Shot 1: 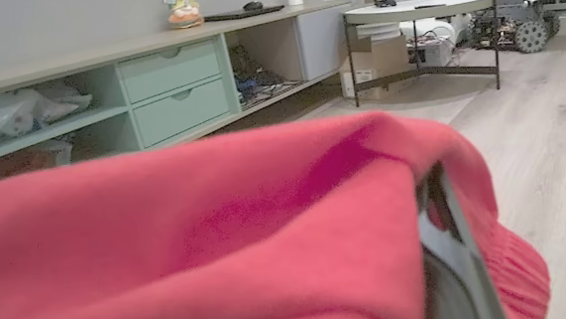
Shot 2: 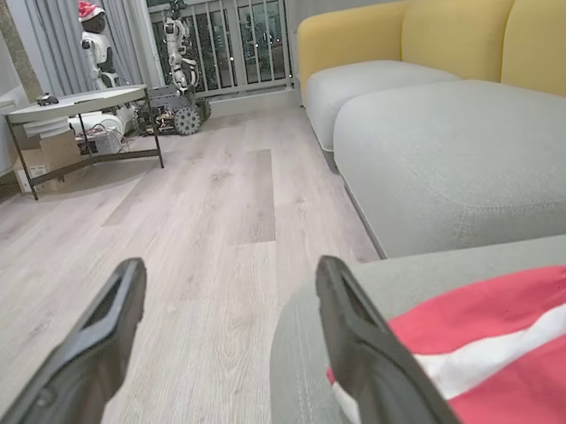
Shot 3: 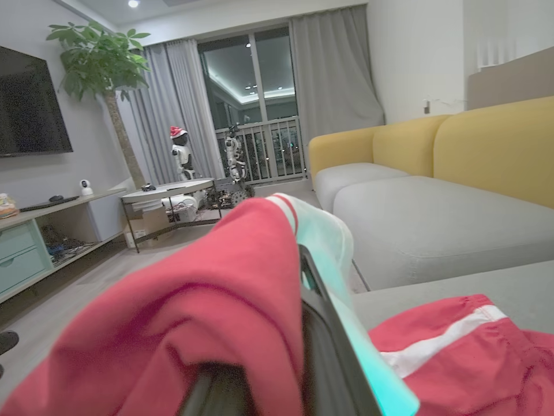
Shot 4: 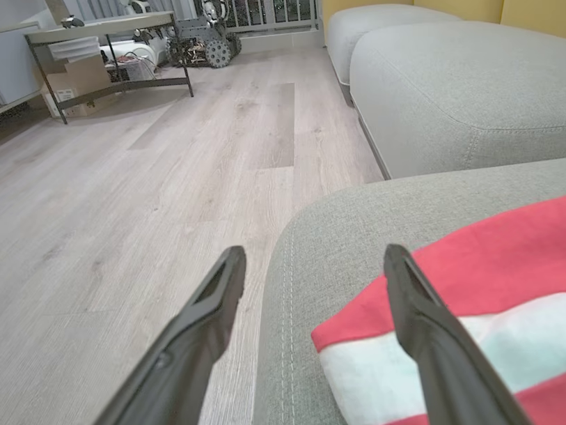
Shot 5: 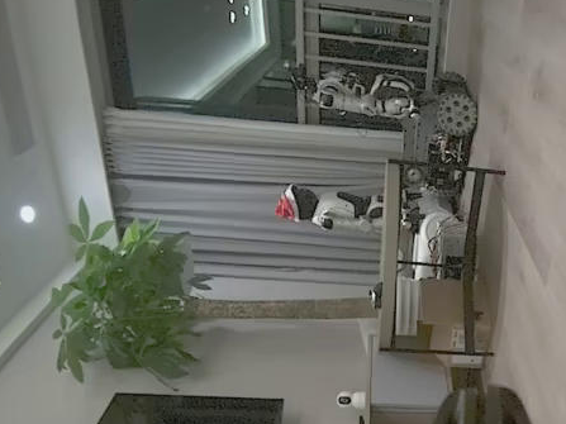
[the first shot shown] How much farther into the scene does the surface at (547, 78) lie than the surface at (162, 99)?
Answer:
Looks like 0.43 metres.
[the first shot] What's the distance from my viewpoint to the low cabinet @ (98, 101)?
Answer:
I'd estimate 1.79 metres.
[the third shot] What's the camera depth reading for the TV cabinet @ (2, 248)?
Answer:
Maybe 1.45 metres.
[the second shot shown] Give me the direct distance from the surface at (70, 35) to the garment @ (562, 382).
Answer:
Best guess: 3.78 metres.
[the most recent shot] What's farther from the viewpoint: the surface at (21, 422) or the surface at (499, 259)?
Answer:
Farther: the surface at (21, 422)
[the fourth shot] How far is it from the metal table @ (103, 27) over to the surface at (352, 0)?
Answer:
About 1.56 metres, straight-line.
